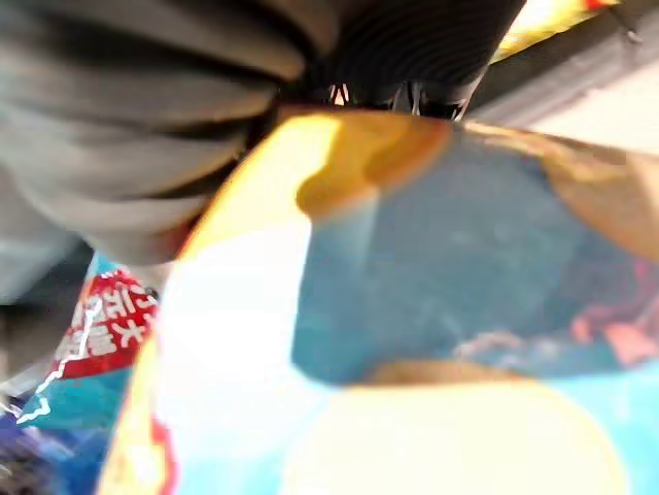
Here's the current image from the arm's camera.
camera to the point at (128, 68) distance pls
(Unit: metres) 0.047m.
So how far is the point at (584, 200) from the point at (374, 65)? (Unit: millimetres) It comes to 50mm.
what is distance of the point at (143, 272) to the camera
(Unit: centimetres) The point at (143, 272) sits about 8.2cm away.
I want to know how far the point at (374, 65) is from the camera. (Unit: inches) 2.8in.
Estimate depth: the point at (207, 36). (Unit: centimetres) About 4.8cm from the camera.
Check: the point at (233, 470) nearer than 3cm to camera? nope
